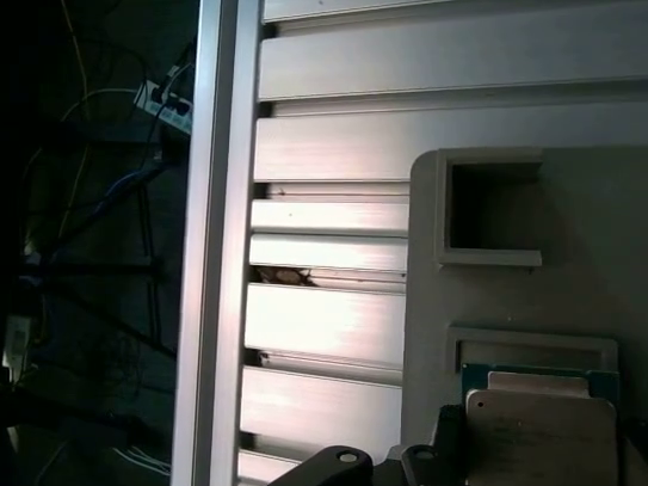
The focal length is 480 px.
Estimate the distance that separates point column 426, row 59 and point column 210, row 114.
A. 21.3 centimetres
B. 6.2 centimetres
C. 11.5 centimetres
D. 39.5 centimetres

C

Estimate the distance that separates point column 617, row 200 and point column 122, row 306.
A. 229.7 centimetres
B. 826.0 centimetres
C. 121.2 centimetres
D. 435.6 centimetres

C

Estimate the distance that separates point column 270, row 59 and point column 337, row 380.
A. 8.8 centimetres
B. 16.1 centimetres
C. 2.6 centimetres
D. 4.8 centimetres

B

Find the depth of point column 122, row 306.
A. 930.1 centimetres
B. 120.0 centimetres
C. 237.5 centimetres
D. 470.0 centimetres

B

